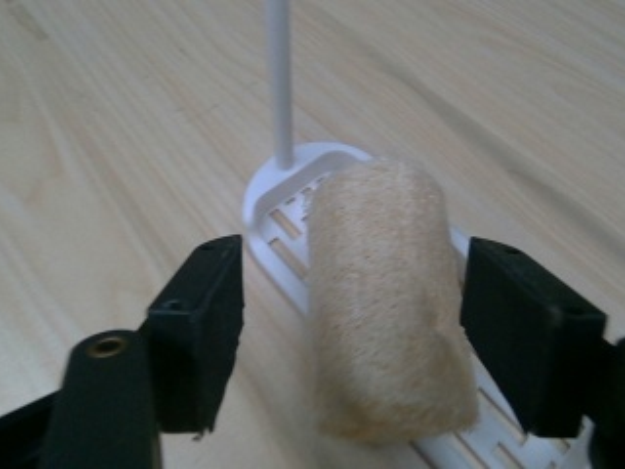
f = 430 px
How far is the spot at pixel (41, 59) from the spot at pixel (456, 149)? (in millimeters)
228 millimeters
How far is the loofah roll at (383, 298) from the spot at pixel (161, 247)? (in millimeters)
103 millimeters
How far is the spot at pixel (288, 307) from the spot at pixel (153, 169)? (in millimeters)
93 millimeters
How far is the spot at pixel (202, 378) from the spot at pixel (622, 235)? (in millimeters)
197 millimeters
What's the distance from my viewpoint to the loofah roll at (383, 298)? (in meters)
0.122 meters
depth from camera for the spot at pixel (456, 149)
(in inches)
8.3 inches
